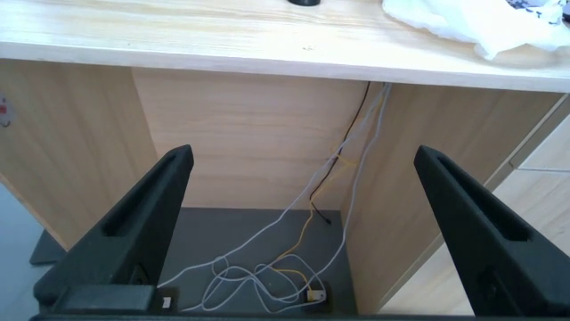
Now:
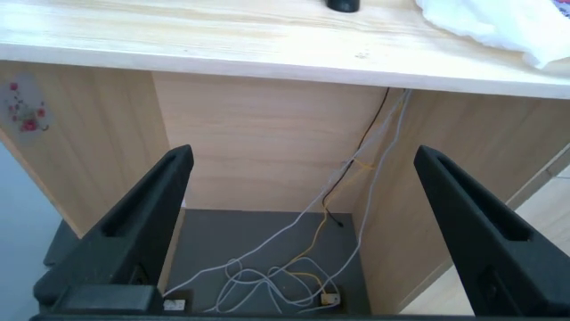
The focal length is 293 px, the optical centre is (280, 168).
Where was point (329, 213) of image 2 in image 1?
[316, 210]
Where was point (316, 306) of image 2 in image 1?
[302, 302]
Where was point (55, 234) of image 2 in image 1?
[41, 234]
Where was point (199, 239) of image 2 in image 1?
[187, 237]
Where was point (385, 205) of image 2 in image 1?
[368, 201]
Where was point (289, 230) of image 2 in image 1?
[277, 227]
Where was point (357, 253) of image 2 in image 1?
[343, 250]
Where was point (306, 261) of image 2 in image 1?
[293, 258]
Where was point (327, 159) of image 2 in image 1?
[311, 156]
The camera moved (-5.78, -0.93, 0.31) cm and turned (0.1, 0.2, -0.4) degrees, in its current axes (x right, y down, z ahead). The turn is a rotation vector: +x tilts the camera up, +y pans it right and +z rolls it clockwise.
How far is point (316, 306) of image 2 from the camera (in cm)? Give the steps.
Same point in image 1: (302, 302)
Lens distortion: small
Without the rotation = (302, 302) rotated by (-0.1, -0.2, 0.4) degrees = (300, 303)
Shift in x = 300 - 316 = -16 px
Pixels from centre = 300 - 280 = 20 px
Depth = (focal length · move right - pixels from centre · move ahead) / shift = (293 · (-5.78) - 20 · 0.31) / (-16) = (-1693.54 - 6.2) / (-16) = -1699.74 / (-16) = 106.2 cm
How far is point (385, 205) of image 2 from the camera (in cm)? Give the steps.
Same point in image 1: (368, 201)
Lens distortion: small
Without the rotation = (368, 201) rotated by (-0.1, -0.2, 0.4) degrees = (367, 202)
Shift in x = 367 - 385 = -18 px
Pixels from centre = 367 - 280 = 87 px
Depth = (focal length · move right - pixels from centre · move ahead) / shift = (293 · (-5.78) - 87 · 0.31) / (-18) = (-1693.54 - 26.97) / (-18) = -1720.51 / (-18) = 95.6 cm
